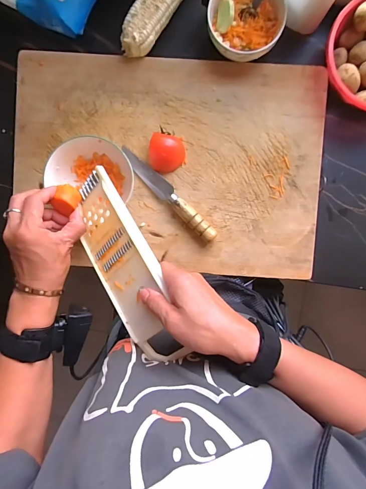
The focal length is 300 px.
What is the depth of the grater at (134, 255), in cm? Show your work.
Edge pixels: (84, 182), (176, 359)
Real span across the line of sight ≈ 23.9 cm
Span in pixels = √((176 − 84)² + (359 − 182)²) = 199 px
Depth = focal length × real span / span in pixels = 300 × 23.9 / 199 = 36.0 cm
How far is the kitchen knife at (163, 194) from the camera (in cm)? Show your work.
Edge pixels: (121, 147), (213, 240)
Real span across the line of sight ≈ 20.8 cm
Span in pixels = √((213 − 121)² + (240 − 147)²) = 131 px
Depth = focal length × real span / span in pixels = 300 × 20.8 / 131 = 47.6 cm
